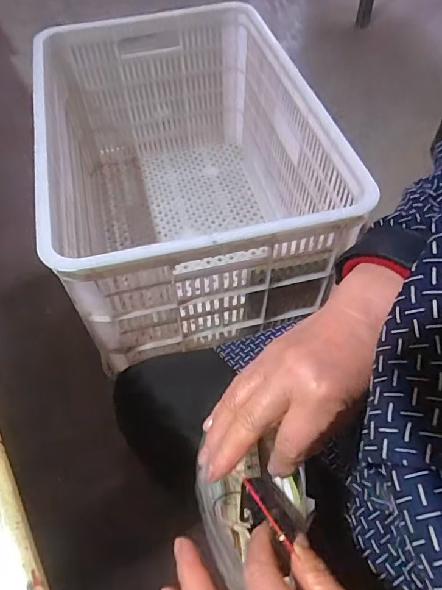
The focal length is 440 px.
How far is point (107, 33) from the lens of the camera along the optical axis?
822 mm

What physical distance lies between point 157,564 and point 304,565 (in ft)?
2.447

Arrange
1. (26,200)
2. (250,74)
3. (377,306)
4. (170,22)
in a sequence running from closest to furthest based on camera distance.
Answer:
(377,306), (170,22), (250,74), (26,200)

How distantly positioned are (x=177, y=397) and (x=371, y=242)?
0.318 m

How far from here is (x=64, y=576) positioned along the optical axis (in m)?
0.810

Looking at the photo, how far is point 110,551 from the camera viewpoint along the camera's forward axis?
84.8 cm

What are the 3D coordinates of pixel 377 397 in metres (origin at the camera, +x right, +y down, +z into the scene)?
(0.078, 0.051, 0.222)

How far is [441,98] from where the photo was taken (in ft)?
6.229

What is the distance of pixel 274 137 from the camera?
0.852 metres

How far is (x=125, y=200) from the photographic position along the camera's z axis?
0.977 metres

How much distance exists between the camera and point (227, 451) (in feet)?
0.915

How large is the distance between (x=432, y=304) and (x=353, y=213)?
13.09 inches

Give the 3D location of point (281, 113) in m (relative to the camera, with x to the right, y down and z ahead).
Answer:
(0.109, -0.328, 0.791)

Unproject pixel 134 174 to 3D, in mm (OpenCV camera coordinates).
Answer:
(-204, -285, 1022)

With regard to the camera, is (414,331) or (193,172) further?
(193,172)

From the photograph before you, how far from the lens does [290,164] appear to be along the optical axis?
0.782 meters

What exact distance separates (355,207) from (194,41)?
568mm

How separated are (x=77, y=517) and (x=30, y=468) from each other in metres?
0.169

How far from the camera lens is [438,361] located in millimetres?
209

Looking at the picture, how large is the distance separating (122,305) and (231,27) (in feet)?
2.063

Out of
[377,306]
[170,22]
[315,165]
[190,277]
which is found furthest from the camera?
[170,22]

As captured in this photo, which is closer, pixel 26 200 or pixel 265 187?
pixel 265 187

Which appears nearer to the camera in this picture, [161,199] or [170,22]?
[170,22]
